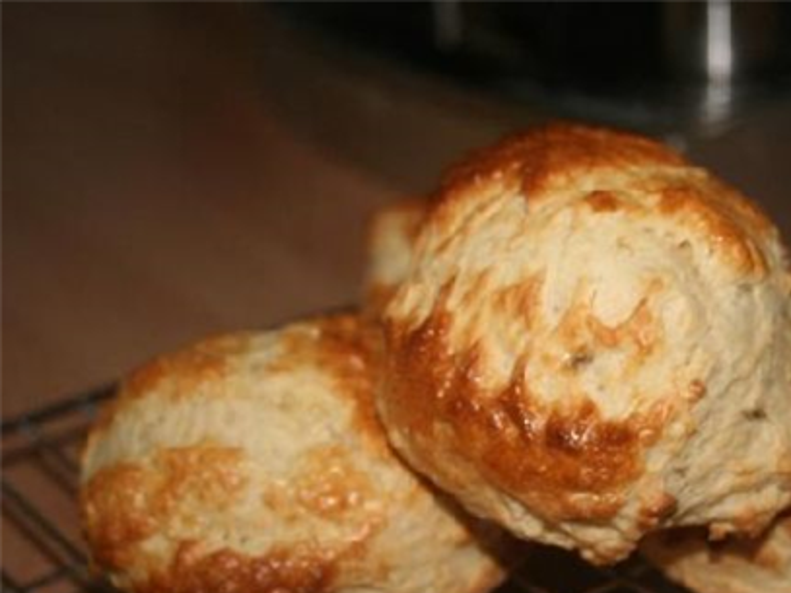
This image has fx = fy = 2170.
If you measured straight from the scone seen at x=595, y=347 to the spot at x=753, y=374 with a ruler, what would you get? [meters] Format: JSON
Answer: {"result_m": 0.025}
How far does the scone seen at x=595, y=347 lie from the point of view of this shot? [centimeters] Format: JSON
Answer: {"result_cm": 32.9}
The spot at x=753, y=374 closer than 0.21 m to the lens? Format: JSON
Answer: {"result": false}
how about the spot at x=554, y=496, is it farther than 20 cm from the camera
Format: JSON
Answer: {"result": true}
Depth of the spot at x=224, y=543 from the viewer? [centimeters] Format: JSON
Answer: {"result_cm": 35.5}
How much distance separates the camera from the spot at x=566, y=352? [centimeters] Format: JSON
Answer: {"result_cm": 32.9}
